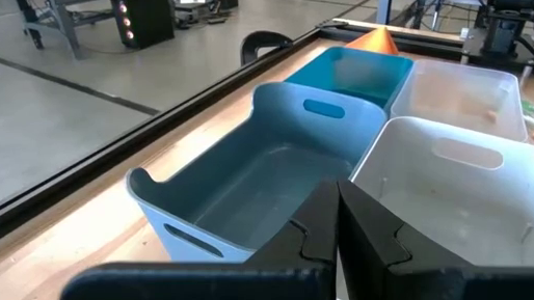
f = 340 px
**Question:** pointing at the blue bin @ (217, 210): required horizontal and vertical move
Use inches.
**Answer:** Move the gripper 3.6 inches to the left and 4.3 inches down.

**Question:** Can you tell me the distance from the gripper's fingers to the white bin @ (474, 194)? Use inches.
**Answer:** The white bin @ (474, 194) is 9.5 inches away.

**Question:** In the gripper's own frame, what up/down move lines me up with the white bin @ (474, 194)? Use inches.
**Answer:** The up/down move of the end effector in its own frame that lines it up with the white bin @ (474, 194) is 3.6 inches down.

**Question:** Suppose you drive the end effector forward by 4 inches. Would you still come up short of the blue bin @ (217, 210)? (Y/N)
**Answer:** Y

